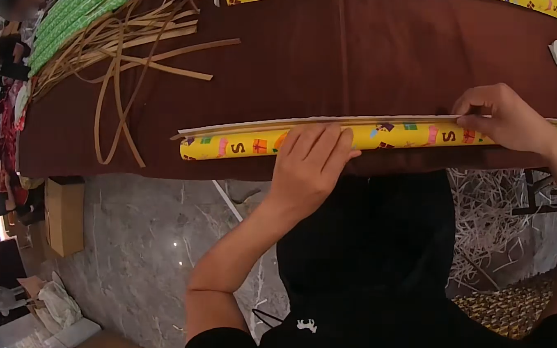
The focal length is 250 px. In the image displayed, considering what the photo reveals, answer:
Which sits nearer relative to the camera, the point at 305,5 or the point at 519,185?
the point at 305,5

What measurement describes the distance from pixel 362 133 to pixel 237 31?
0.240 meters

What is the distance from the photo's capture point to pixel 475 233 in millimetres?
861

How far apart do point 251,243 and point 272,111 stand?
6.75 inches

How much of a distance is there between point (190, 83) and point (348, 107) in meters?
0.239

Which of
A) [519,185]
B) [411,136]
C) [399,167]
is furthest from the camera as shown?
[519,185]

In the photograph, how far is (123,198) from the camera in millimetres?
1414

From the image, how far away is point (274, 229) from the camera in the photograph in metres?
0.303

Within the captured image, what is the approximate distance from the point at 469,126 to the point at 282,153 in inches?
8.68

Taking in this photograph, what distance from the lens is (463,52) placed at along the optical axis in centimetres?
25.8

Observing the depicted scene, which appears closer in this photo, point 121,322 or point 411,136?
point 411,136

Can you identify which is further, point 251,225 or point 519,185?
point 519,185

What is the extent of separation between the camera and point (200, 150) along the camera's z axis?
33.2 centimetres

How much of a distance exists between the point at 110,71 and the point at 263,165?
37.7 centimetres

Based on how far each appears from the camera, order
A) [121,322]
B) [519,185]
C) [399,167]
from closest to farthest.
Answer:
1. [399,167]
2. [519,185]
3. [121,322]

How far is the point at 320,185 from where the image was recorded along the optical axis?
10.00 inches

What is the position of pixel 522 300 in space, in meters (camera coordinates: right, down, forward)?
(0.702, 0.403, 0.408)

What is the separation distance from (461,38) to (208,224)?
1272 millimetres

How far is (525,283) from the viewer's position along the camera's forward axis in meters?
0.473

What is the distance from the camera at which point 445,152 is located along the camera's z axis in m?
0.273

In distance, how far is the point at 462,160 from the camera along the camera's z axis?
0.274 m

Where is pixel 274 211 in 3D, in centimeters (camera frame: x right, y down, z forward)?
(-0.5, 4.4, 29.1)

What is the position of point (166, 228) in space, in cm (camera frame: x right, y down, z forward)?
(-64.2, 30.8, 131.3)
